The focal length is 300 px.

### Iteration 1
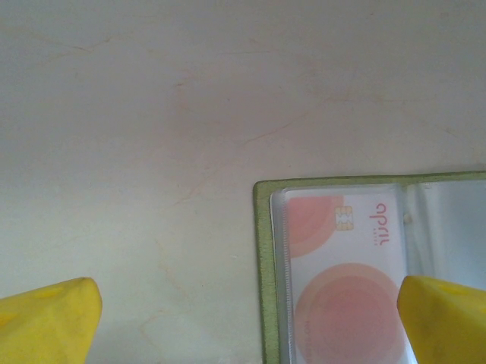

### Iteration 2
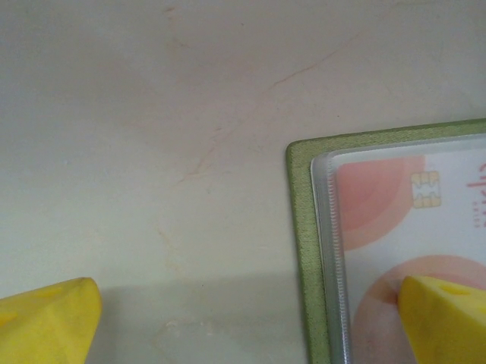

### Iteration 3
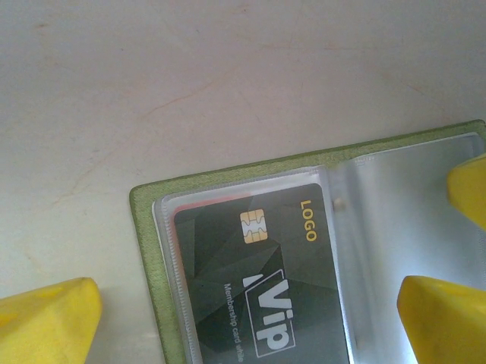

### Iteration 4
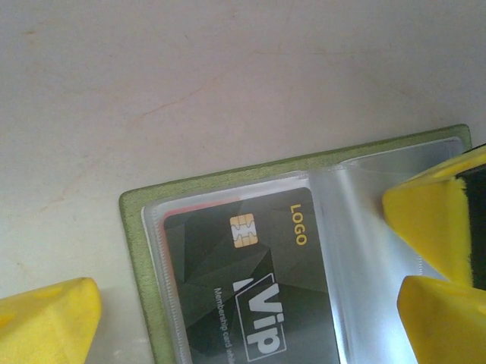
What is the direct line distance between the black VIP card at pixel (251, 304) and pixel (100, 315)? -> 0.050 metres
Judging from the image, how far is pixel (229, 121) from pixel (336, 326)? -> 0.089 metres
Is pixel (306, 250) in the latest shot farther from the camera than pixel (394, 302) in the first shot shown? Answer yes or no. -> no
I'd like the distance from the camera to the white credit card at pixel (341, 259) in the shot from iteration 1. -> 0.139 metres
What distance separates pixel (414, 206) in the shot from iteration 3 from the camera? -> 0.130 metres
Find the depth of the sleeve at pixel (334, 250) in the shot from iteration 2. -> 0.095 metres
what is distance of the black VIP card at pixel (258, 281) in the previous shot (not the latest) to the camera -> 0.105 metres
